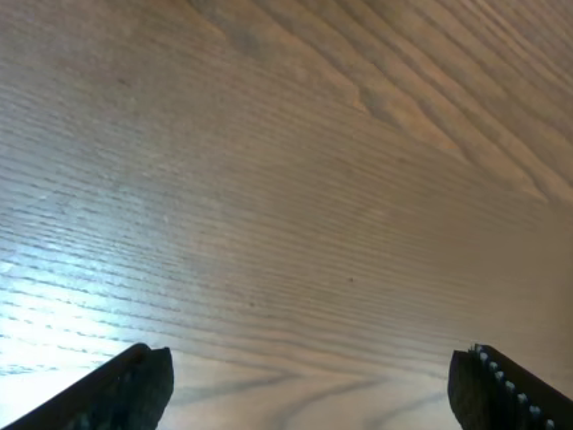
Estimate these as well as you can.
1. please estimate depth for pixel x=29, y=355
Roughly 0.225 metres.
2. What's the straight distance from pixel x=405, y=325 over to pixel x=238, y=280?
Roughly 0.146 metres.
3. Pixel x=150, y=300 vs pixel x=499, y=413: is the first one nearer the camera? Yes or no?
No.
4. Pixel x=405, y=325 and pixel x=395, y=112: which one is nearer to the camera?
Pixel x=395, y=112.
